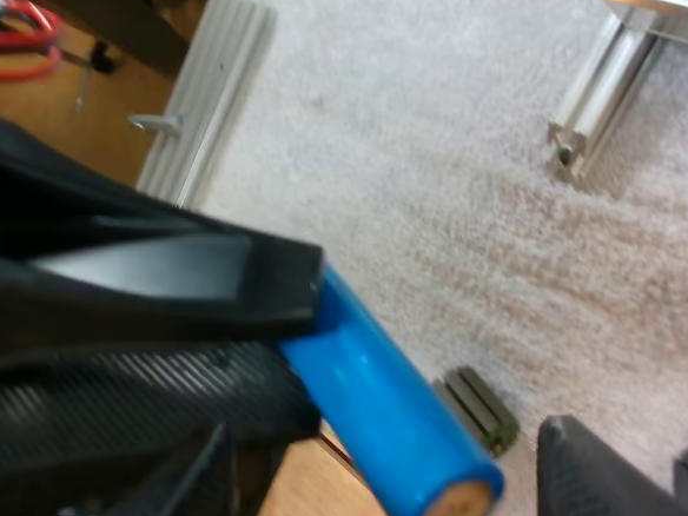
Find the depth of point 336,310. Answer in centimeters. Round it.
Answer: Approximately 13 centimeters.
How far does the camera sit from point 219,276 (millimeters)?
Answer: About 130 millimeters.
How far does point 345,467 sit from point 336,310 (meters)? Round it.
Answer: roughly 0.36 meters
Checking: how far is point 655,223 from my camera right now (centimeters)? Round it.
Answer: It's about 36 centimeters away.
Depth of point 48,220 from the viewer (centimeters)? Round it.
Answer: 14 centimeters from the camera.
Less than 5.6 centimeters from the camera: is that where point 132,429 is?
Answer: No.
